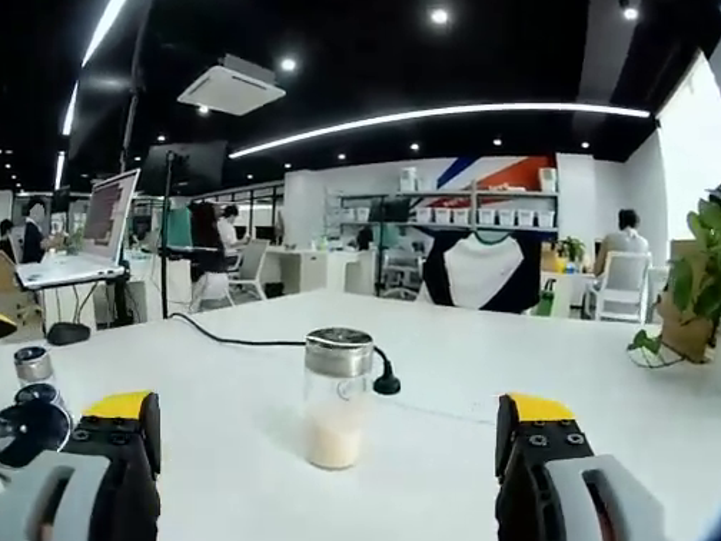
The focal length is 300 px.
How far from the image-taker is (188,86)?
2.432 metres

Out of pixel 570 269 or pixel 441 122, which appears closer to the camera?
pixel 570 269

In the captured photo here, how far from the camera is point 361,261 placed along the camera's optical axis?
418.3 centimetres

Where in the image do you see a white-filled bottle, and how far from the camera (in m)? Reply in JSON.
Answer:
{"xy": [338, 397], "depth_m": 0.217}

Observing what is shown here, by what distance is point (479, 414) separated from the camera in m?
0.316

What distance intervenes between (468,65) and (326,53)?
1596mm

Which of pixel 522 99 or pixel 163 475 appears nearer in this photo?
pixel 163 475

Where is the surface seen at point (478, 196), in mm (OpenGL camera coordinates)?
(1956, 1185, -4597)

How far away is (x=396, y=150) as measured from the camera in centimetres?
522.1

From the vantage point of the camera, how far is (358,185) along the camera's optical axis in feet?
17.831

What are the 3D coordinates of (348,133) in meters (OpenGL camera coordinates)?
(-0.176, 2.419, -4.973)

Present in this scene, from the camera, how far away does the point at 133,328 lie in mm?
500

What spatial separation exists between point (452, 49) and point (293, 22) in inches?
64.30

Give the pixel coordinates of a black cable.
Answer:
[262,342]

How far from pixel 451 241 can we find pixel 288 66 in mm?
2418

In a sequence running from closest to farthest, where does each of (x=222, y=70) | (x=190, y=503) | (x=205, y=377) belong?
(x=190, y=503)
(x=205, y=377)
(x=222, y=70)

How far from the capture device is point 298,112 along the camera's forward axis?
13.282ft

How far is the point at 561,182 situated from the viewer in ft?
12.556

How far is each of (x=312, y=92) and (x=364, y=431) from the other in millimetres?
4161
